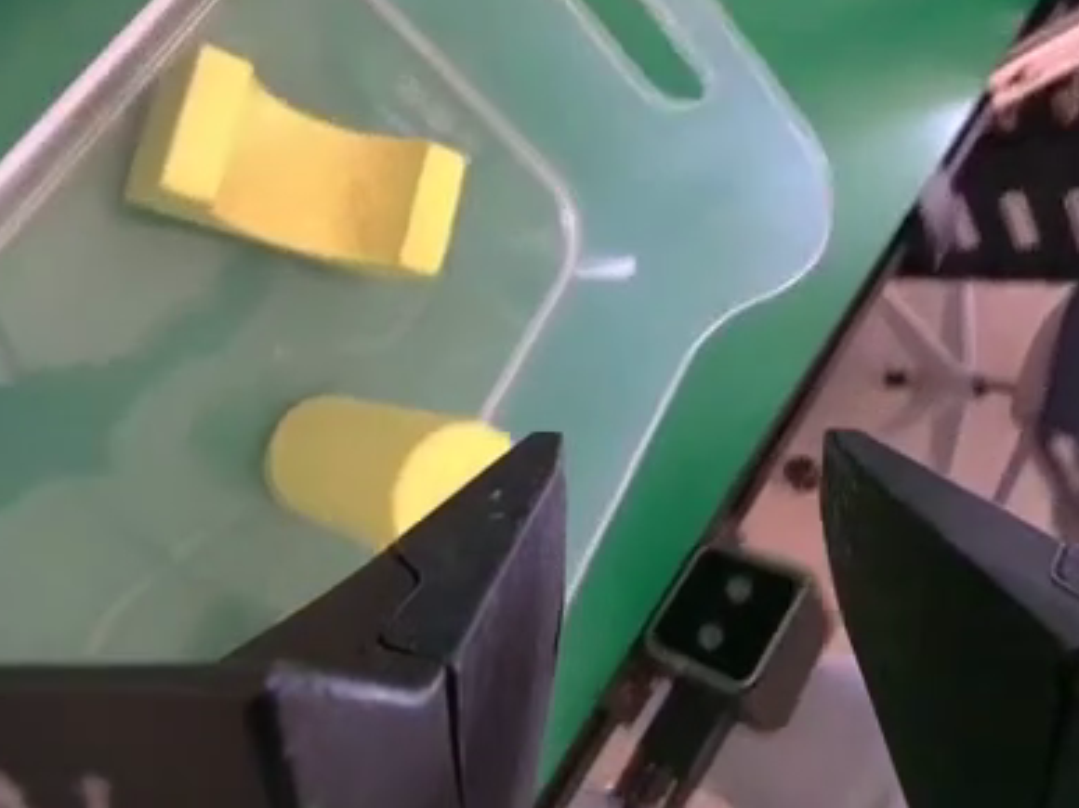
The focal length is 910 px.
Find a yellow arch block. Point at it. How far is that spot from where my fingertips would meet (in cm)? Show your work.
Where the fingertips would meet: pixel (690, 476), depth ≈ 11.0 cm
Yellow arch block: pixel (330, 193), depth ≈ 20.1 cm
Forward = object depth − fingertip depth = 20.1 − 11.0 = 9.1 cm
Right of the fingertips ≈ -7.2 cm
Down from the fingertips ≈ -4.7 cm
Straight-line distance = √(forward² + right² + down²) = √(9.1² + (-7.2)² + (-4.7)²) = 12.5 cm
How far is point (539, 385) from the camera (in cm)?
26.4
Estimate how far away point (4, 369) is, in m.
0.177
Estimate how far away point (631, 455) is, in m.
0.289
